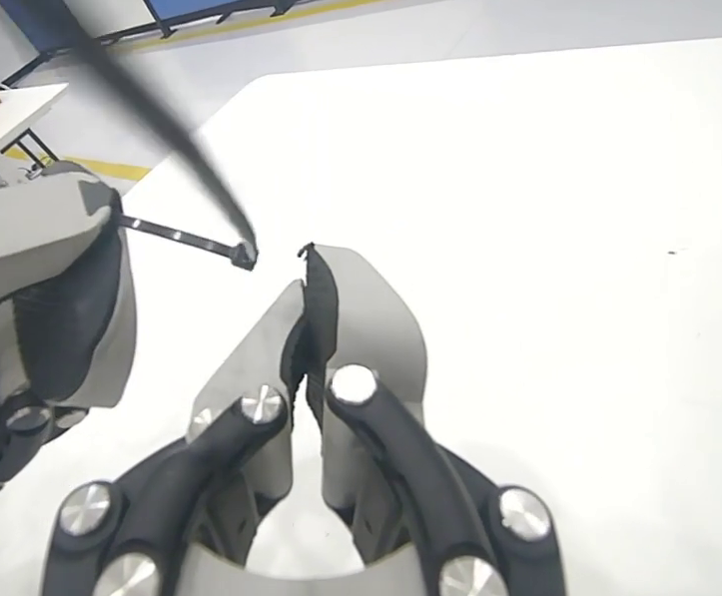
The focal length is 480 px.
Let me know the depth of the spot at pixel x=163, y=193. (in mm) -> Roughly 512 mm.
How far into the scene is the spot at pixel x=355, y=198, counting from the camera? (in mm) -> Roughly 390 mm.
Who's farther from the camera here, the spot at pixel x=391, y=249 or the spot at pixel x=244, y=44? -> The spot at pixel x=244, y=44.
